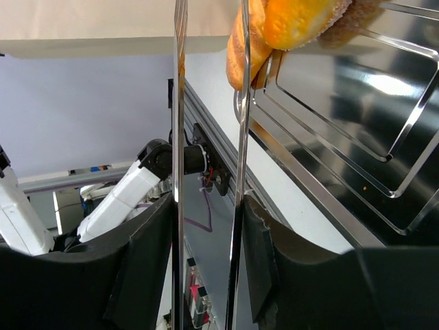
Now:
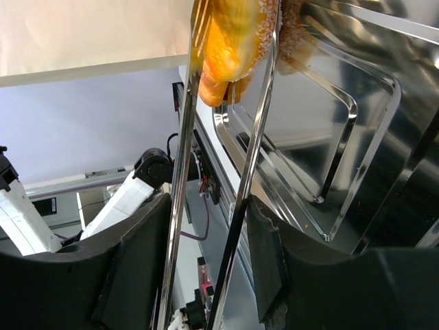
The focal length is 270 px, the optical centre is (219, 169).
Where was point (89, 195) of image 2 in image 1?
[66, 196]
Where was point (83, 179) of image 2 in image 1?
[66, 176]
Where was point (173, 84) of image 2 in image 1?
[169, 80]
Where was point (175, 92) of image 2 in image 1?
[170, 88]
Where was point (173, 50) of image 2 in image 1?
[207, 30]
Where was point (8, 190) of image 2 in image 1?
[2, 176]
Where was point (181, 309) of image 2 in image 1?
[165, 316]
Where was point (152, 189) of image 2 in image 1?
[158, 180]
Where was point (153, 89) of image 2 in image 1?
[149, 84]
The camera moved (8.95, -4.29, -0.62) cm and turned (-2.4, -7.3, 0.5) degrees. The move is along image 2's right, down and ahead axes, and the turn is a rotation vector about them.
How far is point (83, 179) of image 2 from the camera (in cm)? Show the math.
Match in image 1: (66, 176)
Lens distortion: small
With the camera's turn undone = (66, 176) rotated by (2.4, 7.3, -0.5) degrees = (109, 166)
Shift in x = 109 - 83 = 26 px
Pixels from centre = 109 - 219 = -110 px
Depth = (focal length · move right - pixels from centre · move ahead) / shift = (270 · 8.95 - (-110) · (-0.62)) / 26 = (2416.5 - 68.2) / 26 = 2348.3 / 26 = 90.3 cm
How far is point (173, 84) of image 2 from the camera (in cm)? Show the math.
Match in image 1: (169, 80)
Lens distortion: small
With the camera's turn undone = (169, 80) rotated by (2.4, 7.3, -0.5) degrees = (203, 69)
Shift in x = 203 - 173 = 30 px
Pixels from centre = 203 - 219 = -16 px
Depth = (focal length · move right - pixels from centre · move ahead) / shift = (270 · 8.95 - (-16) · (-0.62)) / 30 = (2416.5 - 9.92) / 30 = 2406.58 / 30 = 80.2 cm
